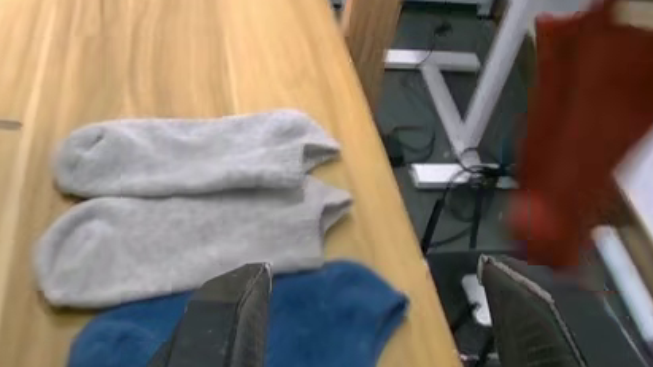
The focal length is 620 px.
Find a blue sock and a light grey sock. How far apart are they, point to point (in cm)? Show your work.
Blue sock: at (336, 313), depth ≈ 35.5 cm
Light grey sock: at (121, 158), depth ≈ 40.2 cm
Gap in the image plane ≈ 16.7 cm
Depth gap = 40.2 − 35.5 = 4.7 cm
Total distance = √(gap in the image plane² + depth gap²) = √(16.7² + 4.7²) = 17.3 cm
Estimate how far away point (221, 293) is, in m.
0.085
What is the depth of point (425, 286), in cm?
38.8
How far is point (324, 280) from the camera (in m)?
0.368
